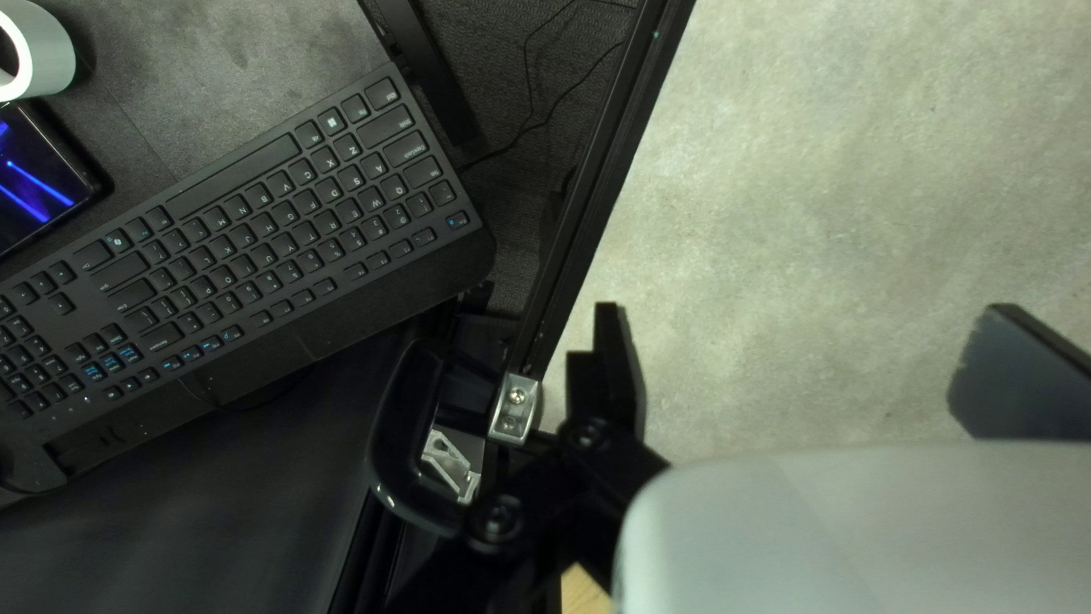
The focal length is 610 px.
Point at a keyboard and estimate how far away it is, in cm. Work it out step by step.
Pixel: (331, 203)
Edges: (163, 191), (247, 344)
Apparent size = √((247 - 163)² + (344 - 191)²) = 175 px
Actual size ≈ 12.7 cm
Distance = focal length · actual size / apparent size = 610 · 12.7 / 175 = 44.3 cm
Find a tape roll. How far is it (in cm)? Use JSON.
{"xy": [28, 82], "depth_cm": 38.3}
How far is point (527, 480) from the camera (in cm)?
10.5
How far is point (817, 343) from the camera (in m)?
0.31
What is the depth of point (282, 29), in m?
0.41
